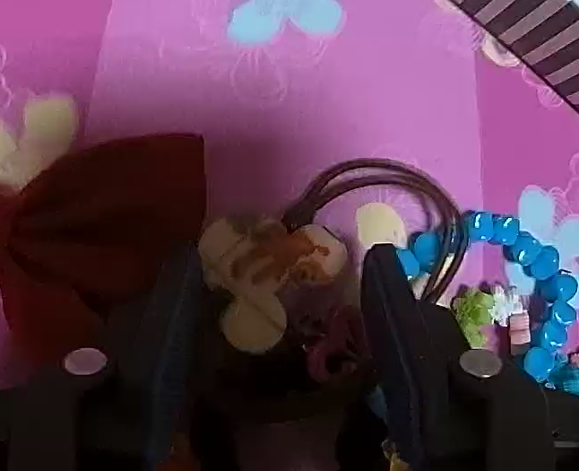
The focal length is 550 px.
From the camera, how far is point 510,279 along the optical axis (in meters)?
0.160

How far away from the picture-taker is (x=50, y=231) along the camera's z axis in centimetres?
11.8

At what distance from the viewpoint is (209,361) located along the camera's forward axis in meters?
0.129

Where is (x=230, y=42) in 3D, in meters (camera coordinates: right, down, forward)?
(-0.017, -0.054, 0.148)

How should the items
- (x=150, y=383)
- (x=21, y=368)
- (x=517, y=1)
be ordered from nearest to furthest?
(x=150, y=383), (x=21, y=368), (x=517, y=1)

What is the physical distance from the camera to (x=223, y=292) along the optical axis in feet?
0.426

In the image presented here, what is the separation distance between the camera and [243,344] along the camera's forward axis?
126 millimetres

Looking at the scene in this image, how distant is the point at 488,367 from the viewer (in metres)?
0.079

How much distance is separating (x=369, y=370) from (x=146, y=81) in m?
0.094

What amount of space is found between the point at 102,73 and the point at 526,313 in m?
0.143

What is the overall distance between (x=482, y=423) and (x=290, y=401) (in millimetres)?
61

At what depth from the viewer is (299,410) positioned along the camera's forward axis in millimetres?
127

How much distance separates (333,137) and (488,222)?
51mm

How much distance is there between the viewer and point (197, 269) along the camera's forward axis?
10.9cm

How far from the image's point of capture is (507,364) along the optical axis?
80mm

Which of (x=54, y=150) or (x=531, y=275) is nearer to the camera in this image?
(x=54, y=150)

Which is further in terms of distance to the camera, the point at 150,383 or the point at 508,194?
the point at 508,194

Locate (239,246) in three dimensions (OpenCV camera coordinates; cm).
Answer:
(-1.2, 0.3, 13.3)

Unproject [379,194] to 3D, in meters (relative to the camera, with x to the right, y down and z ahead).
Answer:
(0.025, -0.011, 0.153)

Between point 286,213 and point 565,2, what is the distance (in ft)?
0.330

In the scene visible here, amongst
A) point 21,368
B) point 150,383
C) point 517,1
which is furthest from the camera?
point 517,1

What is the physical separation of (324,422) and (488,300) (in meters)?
0.055
